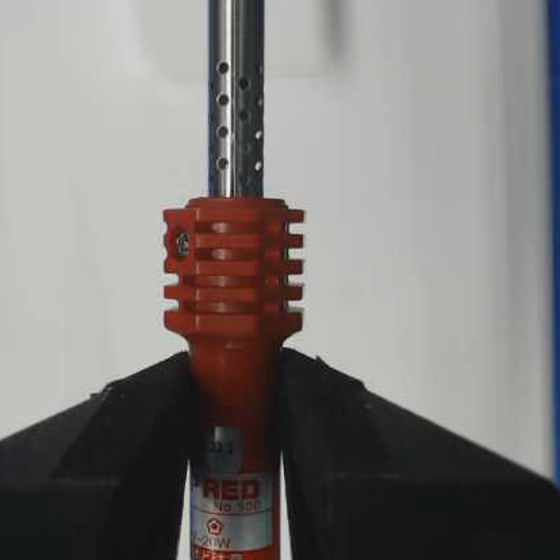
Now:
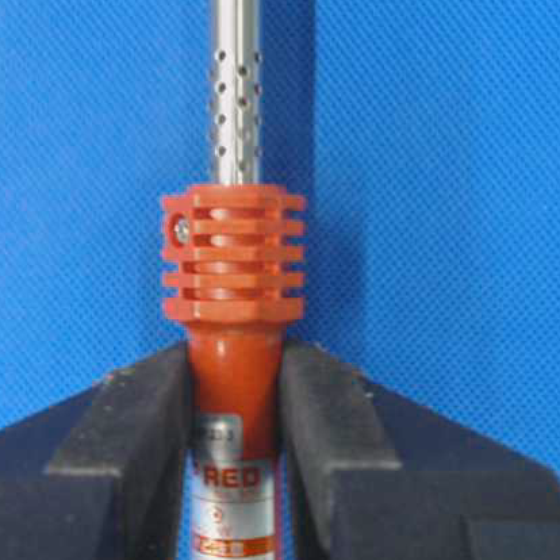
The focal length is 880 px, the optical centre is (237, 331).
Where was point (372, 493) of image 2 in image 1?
on the gripper
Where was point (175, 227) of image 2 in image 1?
moved
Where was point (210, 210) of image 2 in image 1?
moved
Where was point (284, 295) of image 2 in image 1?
moved
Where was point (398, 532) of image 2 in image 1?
on the gripper
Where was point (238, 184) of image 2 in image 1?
moved
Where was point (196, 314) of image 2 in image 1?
moved
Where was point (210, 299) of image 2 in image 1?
moved
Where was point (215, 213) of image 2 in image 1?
moved
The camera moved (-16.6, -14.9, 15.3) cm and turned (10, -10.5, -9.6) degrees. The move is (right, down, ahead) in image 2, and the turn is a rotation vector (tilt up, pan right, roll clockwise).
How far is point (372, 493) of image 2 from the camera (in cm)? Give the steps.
In image 1: it moves with the camera, so can't triangulate
Estimated depth ≈ 8.2 cm
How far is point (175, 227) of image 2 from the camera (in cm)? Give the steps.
In image 1: it moved, so can't triangulate
Estimated depth ≈ 15.3 cm
